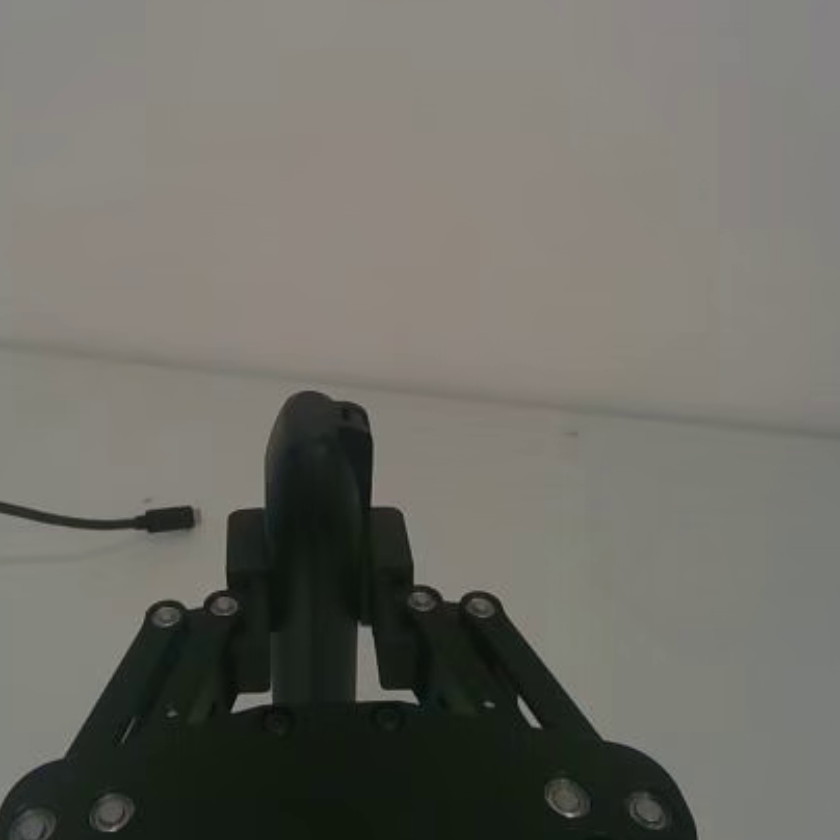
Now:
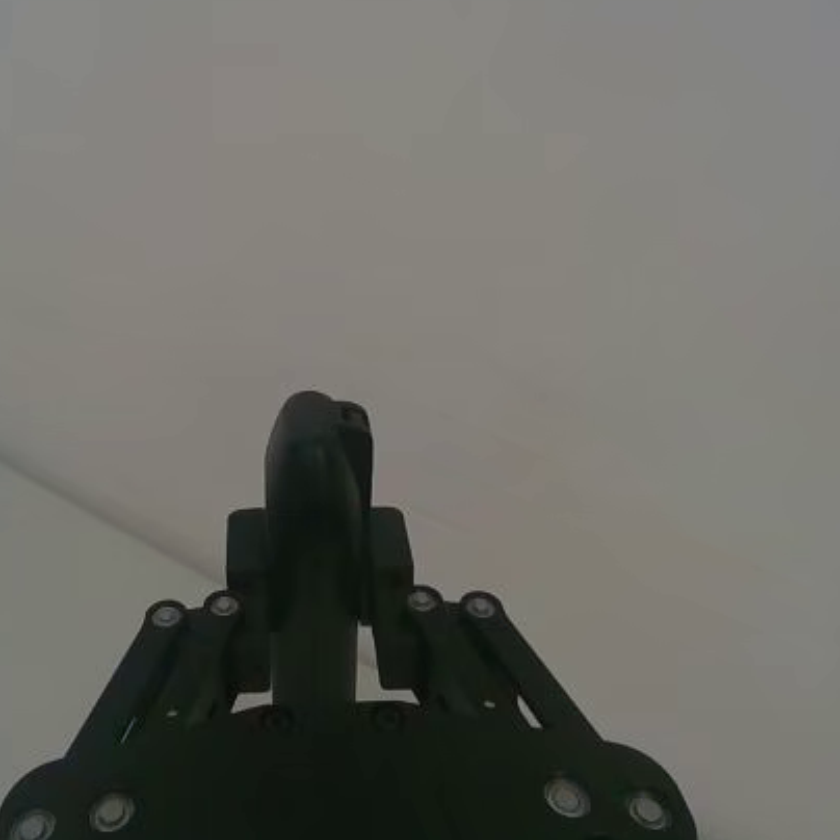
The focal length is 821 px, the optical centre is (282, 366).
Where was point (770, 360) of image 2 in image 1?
[377, 77]
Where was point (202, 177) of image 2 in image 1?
[22, 72]
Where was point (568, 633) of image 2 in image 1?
[336, 293]
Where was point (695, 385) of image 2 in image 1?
[347, 107]
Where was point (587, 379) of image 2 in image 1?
[292, 125]
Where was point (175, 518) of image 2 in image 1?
[75, 324]
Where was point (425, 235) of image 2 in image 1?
[173, 66]
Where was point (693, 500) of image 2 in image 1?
[370, 177]
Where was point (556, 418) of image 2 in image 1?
[283, 156]
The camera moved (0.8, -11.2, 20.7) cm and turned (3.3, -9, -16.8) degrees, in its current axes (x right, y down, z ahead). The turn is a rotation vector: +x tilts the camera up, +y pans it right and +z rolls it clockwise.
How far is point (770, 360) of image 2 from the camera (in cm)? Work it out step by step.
Match in image 1: (377, 77)
Lens distortion: small
With the camera's turn undone = (377, 77) rotated by (-3.3, 9, 16.8) degrees = (582, 178)
Disparity in x = 582 - 770 = -188 px
Pixels from centre = 582 - 282 = 300 px
Depth = (focal length · move right - pixels from centre · move ahead) / disparity = (821 · 0.8 - 300 · 20.7) / (-188) = (656.8 - 6210) / (-188) = -5553.2 / (-188) = 29.5 cm
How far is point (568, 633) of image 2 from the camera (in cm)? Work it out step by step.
Match in image 1: (336, 293)
Lens distortion: small
With the camera's turn undone = (336, 293) rotated by (-3.3, 9, 16.8) degrees = (478, 377)
Disparity in y = 377 - 633 = -256 px
Pixels from centre = 377 - 366 = 11 px
Depth = (focal length · move down - pixels from centre · move ahead) / disparity = (821 · (-11.2) - 11 · 20.7) / (-256) = (-9195.2 - 227.7) / (-256) = -9422.9 / (-256) = 36.8 cm
